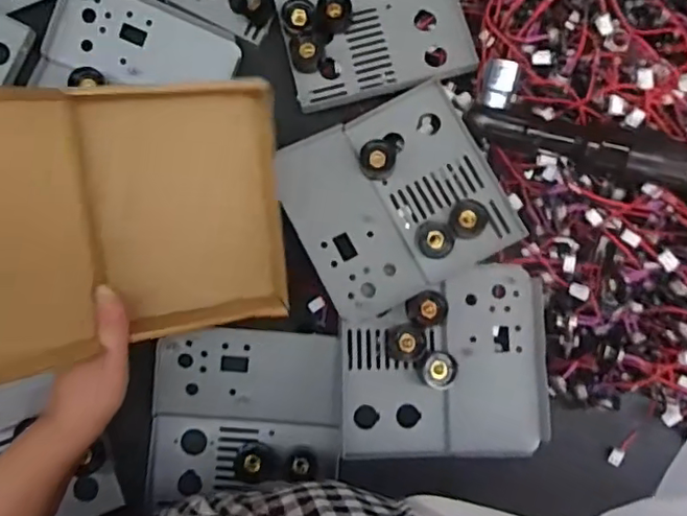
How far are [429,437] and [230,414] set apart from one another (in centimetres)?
17.3

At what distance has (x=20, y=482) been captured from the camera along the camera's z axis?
1.301ft

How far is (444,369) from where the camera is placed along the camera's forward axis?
52.0 centimetres

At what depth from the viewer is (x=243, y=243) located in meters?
0.470

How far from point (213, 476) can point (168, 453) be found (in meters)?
0.043

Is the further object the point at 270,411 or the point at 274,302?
the point at 270,411

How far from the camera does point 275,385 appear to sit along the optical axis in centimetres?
54.1

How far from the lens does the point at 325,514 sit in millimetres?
313

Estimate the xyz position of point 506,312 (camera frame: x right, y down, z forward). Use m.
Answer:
(0.141, 0.047, 0.538)

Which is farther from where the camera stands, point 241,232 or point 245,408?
point 245,408

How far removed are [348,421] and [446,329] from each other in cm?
11.4

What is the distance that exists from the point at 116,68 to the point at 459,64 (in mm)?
297

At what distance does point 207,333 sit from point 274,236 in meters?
0.112

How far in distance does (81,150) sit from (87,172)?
0.015 m

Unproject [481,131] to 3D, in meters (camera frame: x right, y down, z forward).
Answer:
(0.114, -0.105, 0.516)

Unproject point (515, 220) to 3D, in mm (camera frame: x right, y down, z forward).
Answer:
(145, -31, 528)

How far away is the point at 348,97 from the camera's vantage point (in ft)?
1.778

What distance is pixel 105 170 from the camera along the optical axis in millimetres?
419

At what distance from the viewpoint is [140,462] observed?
20.91 inches

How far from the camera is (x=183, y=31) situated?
1.738 ft
